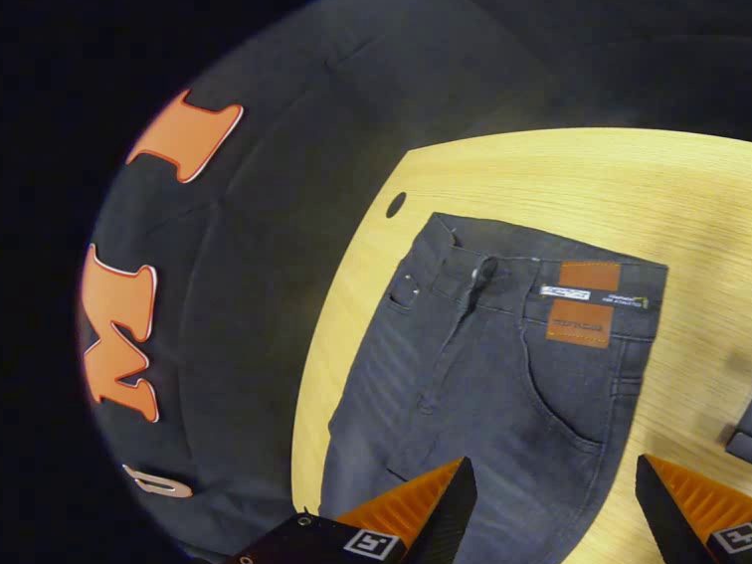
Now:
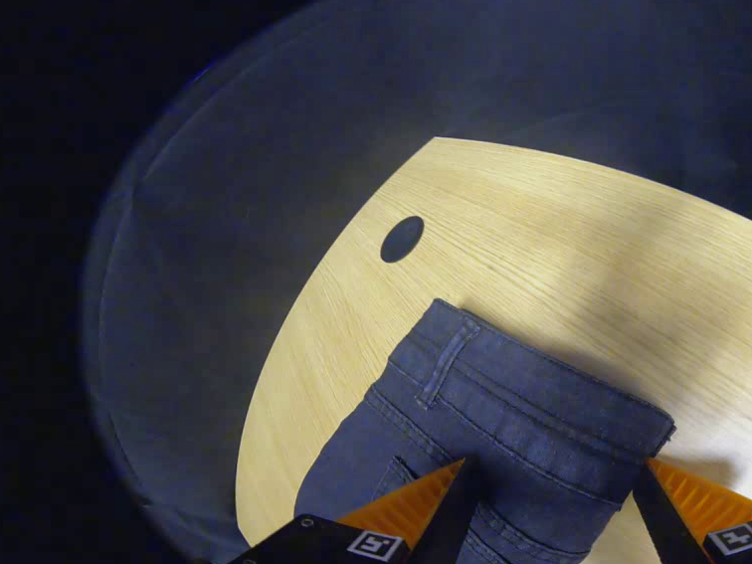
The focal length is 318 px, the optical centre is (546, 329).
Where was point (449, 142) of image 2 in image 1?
[420, 150]
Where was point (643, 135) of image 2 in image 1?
[551, 111]
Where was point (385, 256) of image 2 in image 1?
[388, 215]
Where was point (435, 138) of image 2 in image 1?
[409, 151]
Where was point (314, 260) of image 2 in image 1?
[348, 238]
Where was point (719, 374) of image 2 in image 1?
[522, 193]
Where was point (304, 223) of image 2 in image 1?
[338, 214]
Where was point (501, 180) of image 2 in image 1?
[443, 160]
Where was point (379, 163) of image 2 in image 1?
[378, 172]
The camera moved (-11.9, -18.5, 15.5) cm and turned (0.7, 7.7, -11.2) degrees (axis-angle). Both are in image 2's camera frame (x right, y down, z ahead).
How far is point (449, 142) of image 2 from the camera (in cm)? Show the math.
In image 1: (420, 150)
Lens distortion: too large to triangulate
Estimated depth: about 32.8 cm
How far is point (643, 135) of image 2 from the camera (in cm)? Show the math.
In image 1: (551, 111)
Lens distortion: too large to triangulate
Estimated depth: about 42.9 cm
